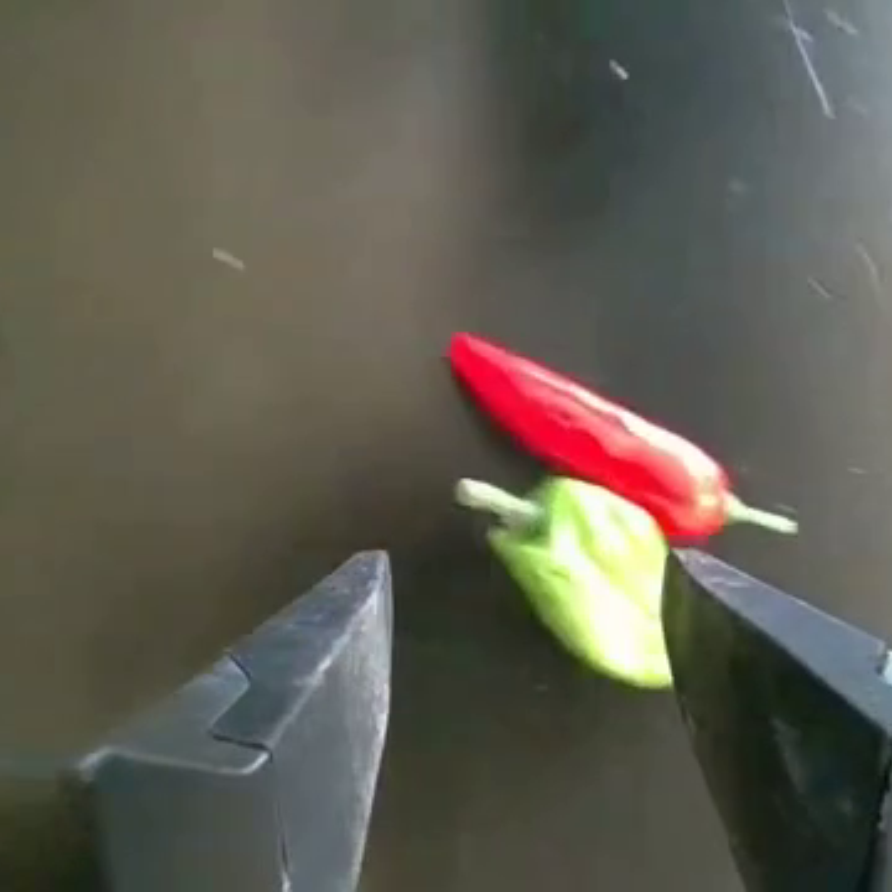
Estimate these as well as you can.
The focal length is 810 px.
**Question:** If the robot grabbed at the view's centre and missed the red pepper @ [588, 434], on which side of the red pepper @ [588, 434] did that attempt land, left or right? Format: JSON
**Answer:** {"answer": "left"}

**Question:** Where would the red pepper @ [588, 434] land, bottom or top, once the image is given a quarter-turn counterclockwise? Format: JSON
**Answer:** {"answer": "top"}

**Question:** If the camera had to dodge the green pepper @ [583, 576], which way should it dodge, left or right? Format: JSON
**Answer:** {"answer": "left"}

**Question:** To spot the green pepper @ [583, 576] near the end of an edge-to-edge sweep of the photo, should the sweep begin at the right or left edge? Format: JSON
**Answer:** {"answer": "left"}

